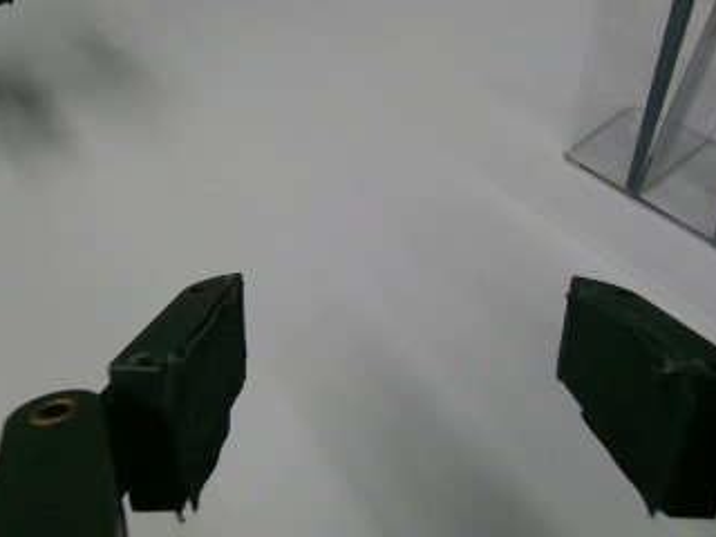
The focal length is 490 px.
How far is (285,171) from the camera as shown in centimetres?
26.6

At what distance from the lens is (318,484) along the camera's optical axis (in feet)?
0.544

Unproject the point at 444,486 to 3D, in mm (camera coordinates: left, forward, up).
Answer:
(-28, 159, -72)

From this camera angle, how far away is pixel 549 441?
0.534ft

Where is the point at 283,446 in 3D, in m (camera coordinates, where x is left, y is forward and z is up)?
(0.027, 0.175, -0.065)

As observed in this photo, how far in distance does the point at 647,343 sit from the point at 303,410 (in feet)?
0.436

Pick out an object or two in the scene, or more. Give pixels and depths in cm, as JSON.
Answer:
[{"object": "organizer", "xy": [699, 124], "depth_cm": 18.1}]

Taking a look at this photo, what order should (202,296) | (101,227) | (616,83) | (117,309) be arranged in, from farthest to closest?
(101,227) → (117,309) → (616,83) → (202,296)

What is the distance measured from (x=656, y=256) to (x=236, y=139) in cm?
22.7

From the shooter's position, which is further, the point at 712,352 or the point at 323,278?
the point at 323,278

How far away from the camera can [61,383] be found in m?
0.207

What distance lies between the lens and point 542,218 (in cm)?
22.1

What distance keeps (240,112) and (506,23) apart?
185 millimetres

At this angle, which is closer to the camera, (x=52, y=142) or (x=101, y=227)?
(x=101, y=227)

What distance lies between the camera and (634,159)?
21.1 cm

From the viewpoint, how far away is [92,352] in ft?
0.700

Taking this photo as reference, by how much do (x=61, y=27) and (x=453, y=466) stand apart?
485 mm

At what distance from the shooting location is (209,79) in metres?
0.337
